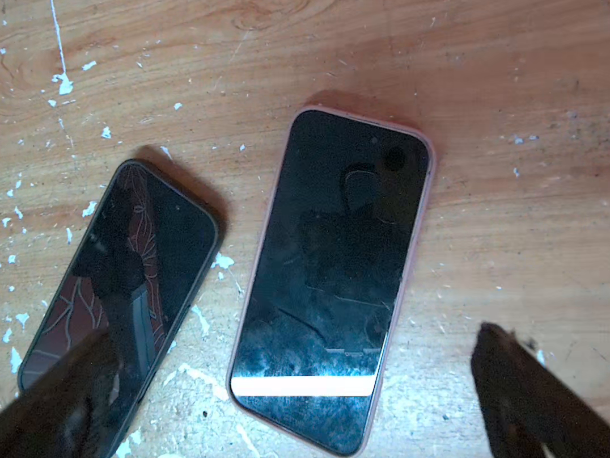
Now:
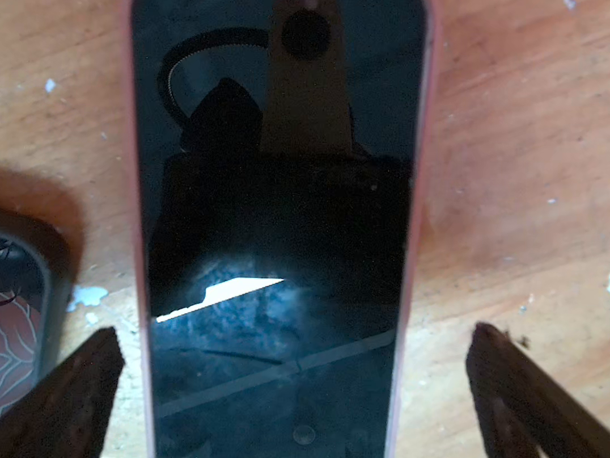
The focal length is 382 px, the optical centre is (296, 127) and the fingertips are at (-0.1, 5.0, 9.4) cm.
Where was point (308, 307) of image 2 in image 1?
[341, 299]
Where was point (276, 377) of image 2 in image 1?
[313, 340]
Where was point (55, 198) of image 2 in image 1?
[225, 203]
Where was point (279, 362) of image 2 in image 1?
[317, 330]
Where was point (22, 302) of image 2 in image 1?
[200, 249]
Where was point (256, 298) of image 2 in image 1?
[313, 286]
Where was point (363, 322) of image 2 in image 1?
[370, 317]
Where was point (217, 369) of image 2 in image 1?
[281, 322]
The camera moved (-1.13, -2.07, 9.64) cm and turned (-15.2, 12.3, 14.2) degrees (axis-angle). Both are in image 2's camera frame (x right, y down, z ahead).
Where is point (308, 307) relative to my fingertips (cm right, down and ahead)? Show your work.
Same point in image 1: (341, 299)
Lens distortion: small
Corrected for the turn = (341, 299) rotated by (15.2, -12.3, -14.2) degrees = (284, 182)
Disparity in y = 182 - 307 = -125 px
Pixels from centre = 182 - 127 = 55 px
Depth = (focal length × move down - pixels from centre × move ahead) / disparity = (382 × (-2.07) - 55 × 9.64) / (-125) = (-790.74 - 530.2) / (-125) = -1320.94 / (-125) = 10.6 cm
Right of the camera ≈ 0.3 cm
Down from the camera ≈ 4.7 cm
Offset = (right, down, depth) - fingertips = (0.3, 4.7, 10.6) - (-0.1, 5.0, 9.4) = (0.4, -0.3, 1.2) cm
Would the fingertips close on that exact spot? maybe
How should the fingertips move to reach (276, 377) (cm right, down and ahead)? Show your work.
Same point in image 1: (313, 340)
Lens distortion: small
Corrected for the turn = (313, 340) rotated by (15.2, -12.3, -14.2) degrees = (268, 223)
Disparity in y = 223 - 377 = -154 px
Pixels from centre = 223 - 127 = 96 px
Depth = (focal length × move down - pixels from centre × move ahead) / disparity = (382 × (-2.07) - 96 × 9.64) / (-154) = (-790.74 - 925.44) / (-154) = -1716.18 / (-154) = 11.1 cm
Right of the camera ≈ -0.6 cm
Down from the camera ≈ 6.8 cm
Offset = (right, down, depth) - fingertips = (-0.6, 6.8, 11.1) - (-0.1, 5.0, 9.4) = (-0.5, 1.8, 1.7) cm
Would the fingertips close on that exact spot? no
